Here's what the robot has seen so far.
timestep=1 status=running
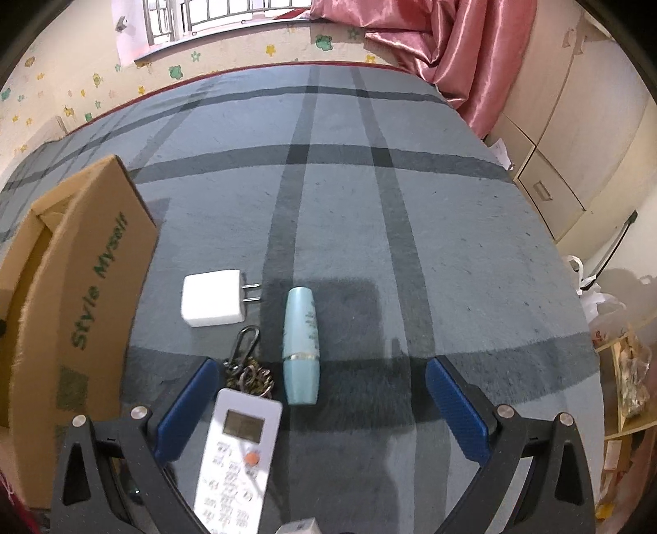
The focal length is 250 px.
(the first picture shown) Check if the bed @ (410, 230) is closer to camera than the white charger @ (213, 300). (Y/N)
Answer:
N
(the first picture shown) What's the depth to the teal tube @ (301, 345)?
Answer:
approx. 169 mm
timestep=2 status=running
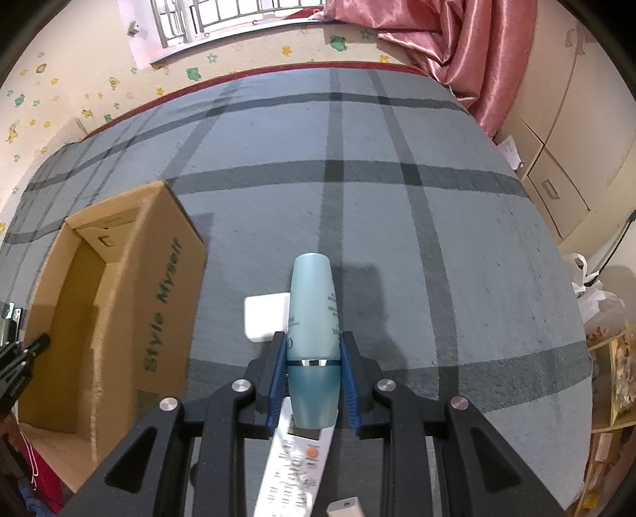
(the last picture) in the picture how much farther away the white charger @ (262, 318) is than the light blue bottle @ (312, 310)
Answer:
approx. 107 mm
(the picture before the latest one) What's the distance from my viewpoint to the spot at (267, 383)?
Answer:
approx. 173 mm
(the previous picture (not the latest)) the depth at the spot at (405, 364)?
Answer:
approx. 179 mm
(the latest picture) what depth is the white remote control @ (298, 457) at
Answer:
approx. 163 mm
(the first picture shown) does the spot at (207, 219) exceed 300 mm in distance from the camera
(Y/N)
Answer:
N
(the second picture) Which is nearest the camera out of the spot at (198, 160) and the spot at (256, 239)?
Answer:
the spot at (256, 239)
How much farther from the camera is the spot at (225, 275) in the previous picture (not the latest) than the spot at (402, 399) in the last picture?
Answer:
126 mm
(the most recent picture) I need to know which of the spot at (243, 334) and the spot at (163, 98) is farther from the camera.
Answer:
the spot at (163, 98)
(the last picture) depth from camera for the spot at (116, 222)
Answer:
approx. 219 mm
